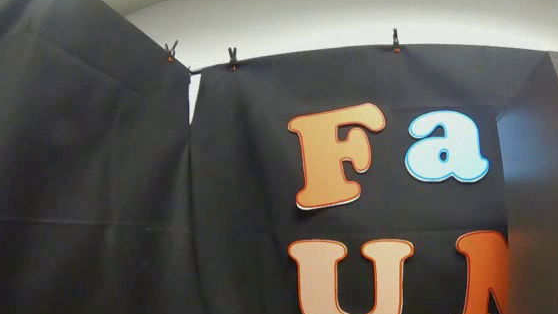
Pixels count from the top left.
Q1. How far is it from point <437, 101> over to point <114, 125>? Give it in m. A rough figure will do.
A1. Taking depth into account, point <437, 101> and point <114, 125> are 0.85 m apart.

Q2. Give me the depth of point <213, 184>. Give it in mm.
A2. Relative to the camera, point <213, 184> sits at a depth of 941 mm.

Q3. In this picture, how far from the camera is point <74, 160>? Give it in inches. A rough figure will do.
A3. Seen from the camera, point <74, 160> lies at a depth of 22 in.

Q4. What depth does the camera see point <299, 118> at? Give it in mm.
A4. The range from the camera to point <299, 118> is 948 mm.

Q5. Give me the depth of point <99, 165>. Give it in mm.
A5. Along the camera's viewing axis, point <99, 165> is 622 mm out.

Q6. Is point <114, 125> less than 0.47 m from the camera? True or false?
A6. false

